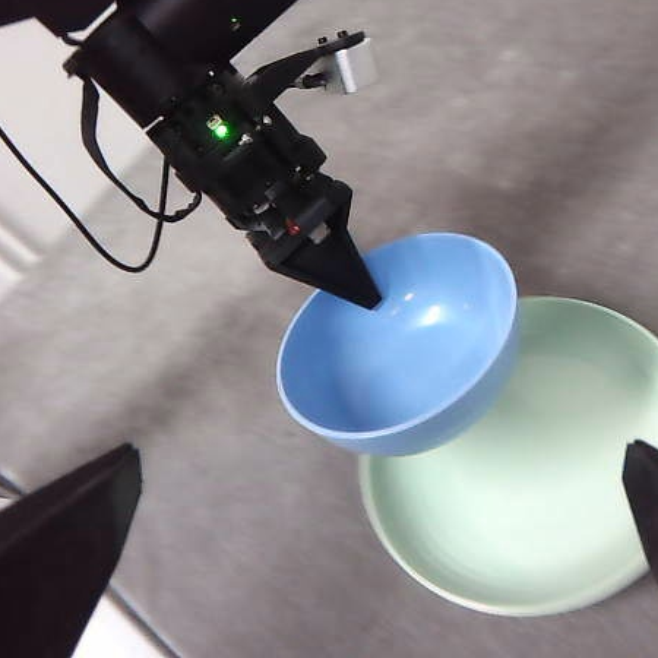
(1) To bring the green plate at pixel 508,519 to the blue bowl at pixel 394,379, is the motion to the right or to the left in the image?
Solution: Left.
(2) Tell me if the blue bowl at pixel 394,379 is up or down from the green plate at pixel 508,519 in this photo.
Solution: Up.
